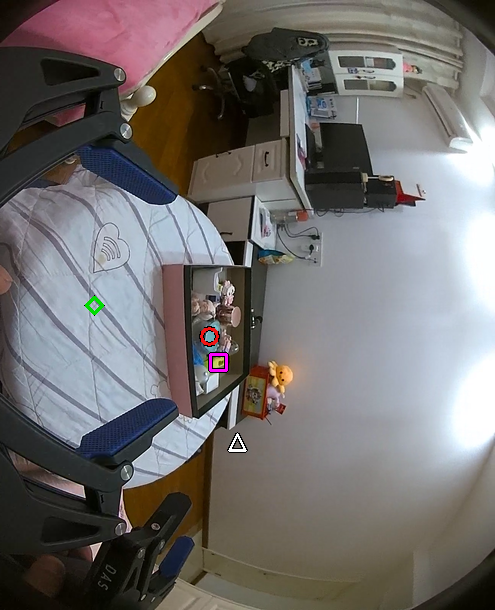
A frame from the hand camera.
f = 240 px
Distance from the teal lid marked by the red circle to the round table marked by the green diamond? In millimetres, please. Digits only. 238
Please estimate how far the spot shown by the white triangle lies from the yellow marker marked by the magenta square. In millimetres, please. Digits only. 1551
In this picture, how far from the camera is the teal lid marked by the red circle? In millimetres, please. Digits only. 451
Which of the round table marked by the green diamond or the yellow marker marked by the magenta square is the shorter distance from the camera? round table
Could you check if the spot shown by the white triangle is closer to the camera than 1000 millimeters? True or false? False.
